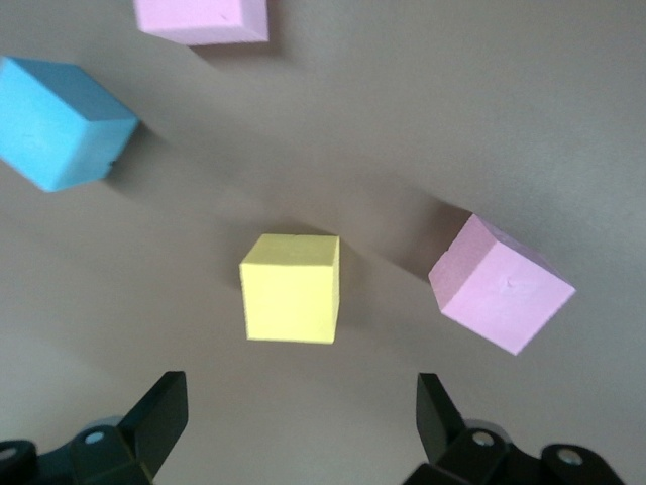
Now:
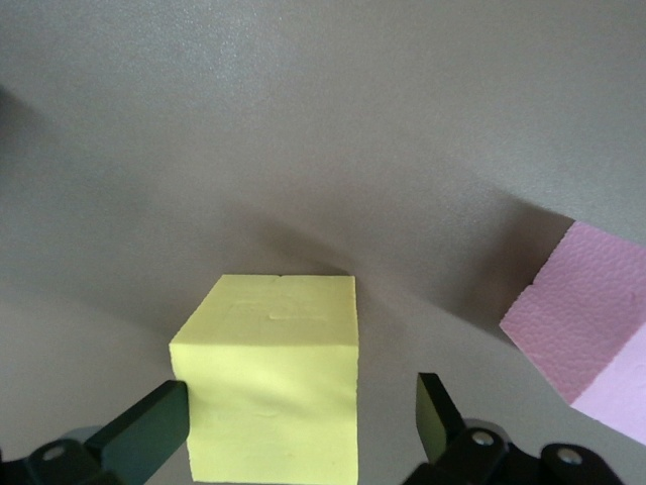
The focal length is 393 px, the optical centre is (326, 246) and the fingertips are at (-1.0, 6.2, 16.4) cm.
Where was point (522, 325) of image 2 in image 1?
[436, 274]
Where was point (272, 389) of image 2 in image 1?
[287, 290]
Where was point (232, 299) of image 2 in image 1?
[270, 246]
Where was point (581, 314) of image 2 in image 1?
[459, 266]
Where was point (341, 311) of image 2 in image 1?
[327, 252]
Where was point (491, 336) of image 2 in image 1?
[421, 281]
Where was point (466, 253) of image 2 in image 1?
[407, 229]
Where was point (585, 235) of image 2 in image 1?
[474, 223]
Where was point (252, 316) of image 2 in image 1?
[281, 253]
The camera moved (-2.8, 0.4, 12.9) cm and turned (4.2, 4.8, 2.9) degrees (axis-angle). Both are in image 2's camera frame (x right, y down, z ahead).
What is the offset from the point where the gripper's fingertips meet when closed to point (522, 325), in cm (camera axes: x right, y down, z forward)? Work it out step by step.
Match in image 1: (436, 274)
Lens distortion: small
Corrected for the turn = (436, 274) rotated by (-4.2, -4.8, -2.9) degrees = (404, 298)
Parallax in x = 404 - 522 = -118 px
Pixels from centre = 404 - 326 = 78 px
Depth = (focal length * move right - pixels from centre * move ahead) / parallax = (393 * (-2.8) - 78 * 12.9) / (-118) = (-1100.4 - 1006.2) / (-118) = -2106.6 / (-118) = 17.9 cm
Right of the camera = (x - centre x) * depth / focal length = (522 - 326) * 17.9 / 393 = 8.9 cm
Down from the camera = (y - centre y) * depth / focal length = (325 - 246) * 17.9 / 393 = 3.6 cm
Offset = (right, down, depth) - fingertips = (8.9, 3.6, 17.9) - (-1.0, 6.2, 16.4) = (9.9, -2.6, 1.5) cm
Would the fingertips close on that exact spot? no
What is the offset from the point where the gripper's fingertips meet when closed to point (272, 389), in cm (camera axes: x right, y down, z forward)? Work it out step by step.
Match in image 1: (287, 290)
Lens distortion: small
Corrected for the turn = (287, 290) rotated by (-4.2, -4.8, -2.9) degrees = (256, 323)
Parallax in y = 323 - 389 = -66 px
Pixels from centre = 323 - 246 = 77 px
Depth = (focal length * move down - pixels from centre * move ahead) / parallax = (393 * 0.4 - 77 * 12.9) / (-66) = (157.2 - 993.3) / (-66) = -836.1 / (-66) = 12.7 cm
Right of the camera = (x - centre x) * depth / focal length = (272 - 326) * 12.7 / 393 = -1.7 cm
Down from the camera = (y - centre y) * depth / focal length = (389 - 246) * 12.7 / 393 = 4.6 cm
Offset = (right, down, depth) - fingertips = (-1.7, 4.6, 12.7) - (-1.0, 6.2, 16.4) = (-0.7, -1.6, -3.7) cm
Would the fingertips close on that exact spot? no
